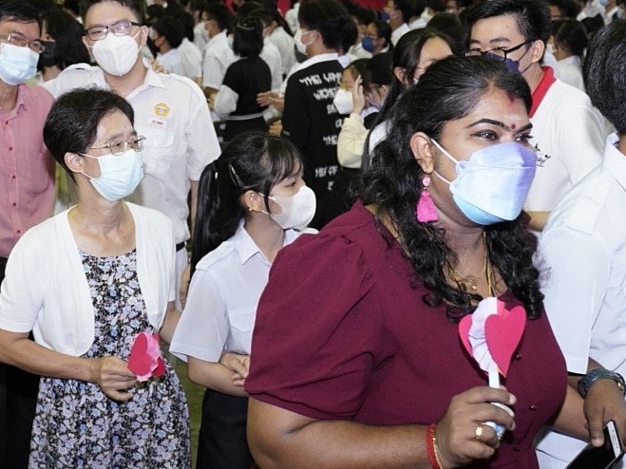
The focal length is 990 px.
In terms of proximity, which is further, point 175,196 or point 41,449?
point 175,196

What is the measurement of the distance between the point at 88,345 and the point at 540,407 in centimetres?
126

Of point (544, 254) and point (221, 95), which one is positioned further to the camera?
point (221, 95)

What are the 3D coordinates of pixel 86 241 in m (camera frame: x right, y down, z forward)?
(-0.61, 0.02, 2.62)

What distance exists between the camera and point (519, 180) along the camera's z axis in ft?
5.92

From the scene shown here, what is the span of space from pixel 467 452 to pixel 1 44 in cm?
250

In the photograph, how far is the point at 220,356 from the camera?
260 cm

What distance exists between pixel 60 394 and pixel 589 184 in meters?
1.44

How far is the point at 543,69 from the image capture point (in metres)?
3.52

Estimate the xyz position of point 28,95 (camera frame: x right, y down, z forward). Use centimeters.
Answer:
(-105, -52, 356)

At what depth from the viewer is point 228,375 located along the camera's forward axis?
2.49m

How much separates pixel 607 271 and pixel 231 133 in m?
5.30

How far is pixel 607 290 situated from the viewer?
7.06 ft

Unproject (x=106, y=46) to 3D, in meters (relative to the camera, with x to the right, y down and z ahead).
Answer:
(-0.80, -0.73, 3.78)

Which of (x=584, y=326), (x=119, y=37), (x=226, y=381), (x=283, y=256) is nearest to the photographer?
(x=283, y=256)

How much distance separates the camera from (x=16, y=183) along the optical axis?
3426 mm

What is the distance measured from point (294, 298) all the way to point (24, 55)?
2163 millimetres

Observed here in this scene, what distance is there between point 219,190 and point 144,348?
49 centimetres

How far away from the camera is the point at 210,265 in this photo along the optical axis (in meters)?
2.54

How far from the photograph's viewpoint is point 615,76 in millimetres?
2246

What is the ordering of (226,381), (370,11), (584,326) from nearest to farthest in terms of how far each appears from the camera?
(584,326) < (226,381) < (370,11)

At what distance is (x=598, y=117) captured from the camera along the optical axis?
364cm
